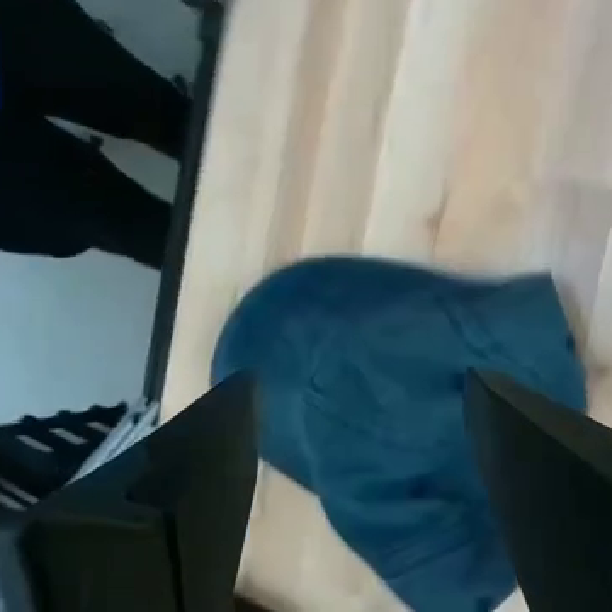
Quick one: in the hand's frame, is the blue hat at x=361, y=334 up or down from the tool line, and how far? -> down 6.2 cm
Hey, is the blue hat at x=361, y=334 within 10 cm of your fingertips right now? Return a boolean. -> false
